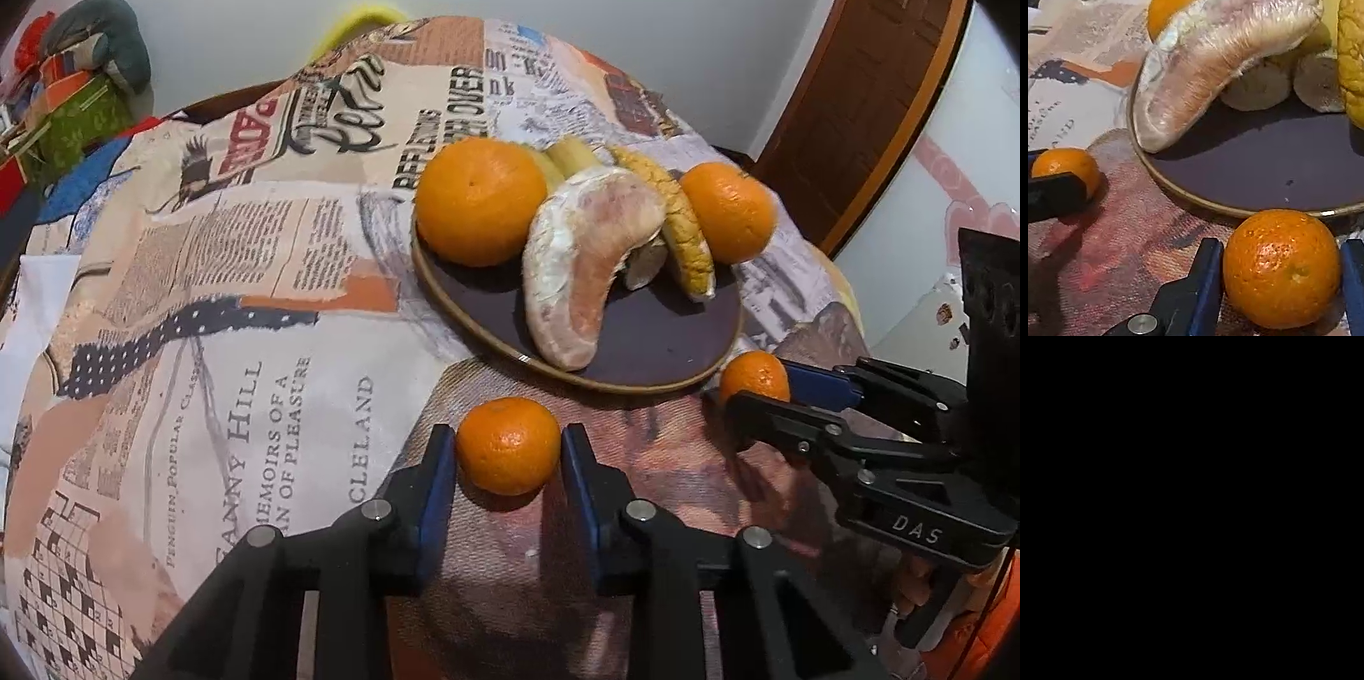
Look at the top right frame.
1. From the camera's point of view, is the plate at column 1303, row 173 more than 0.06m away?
Yes.
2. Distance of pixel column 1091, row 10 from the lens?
34.9cm.
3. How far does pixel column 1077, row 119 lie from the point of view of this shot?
23.5cm.
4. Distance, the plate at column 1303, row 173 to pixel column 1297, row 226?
5.4cm.
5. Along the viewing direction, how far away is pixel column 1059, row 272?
16.8cm.
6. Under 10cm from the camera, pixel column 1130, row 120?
No.
